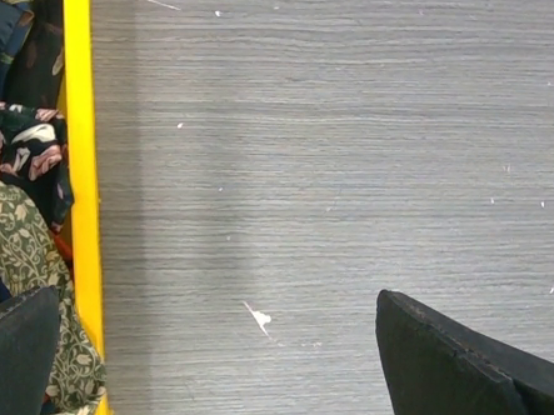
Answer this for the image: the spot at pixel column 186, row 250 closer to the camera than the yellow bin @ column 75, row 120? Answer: no
